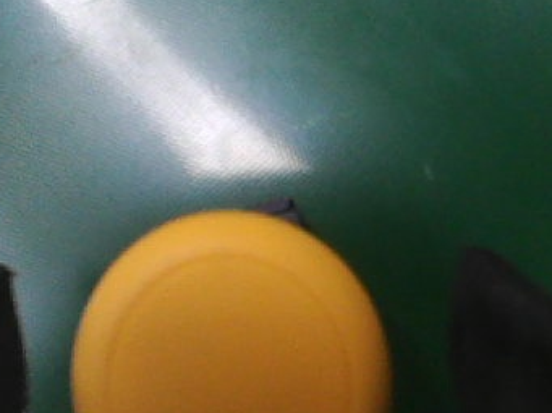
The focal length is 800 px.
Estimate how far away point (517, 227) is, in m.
0.17
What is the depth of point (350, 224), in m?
0.17
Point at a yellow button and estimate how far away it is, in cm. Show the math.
Location: (230, 366)
Edges: (73, 359), (389, 359)
Span in the image = 389 - 73 = 316 px
Physical span ≈ 4.3 cm
Depth = focal length · physical span / span in the image = 800 · 4.3 / 316 = 10.9 cm
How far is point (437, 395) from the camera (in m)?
0.16
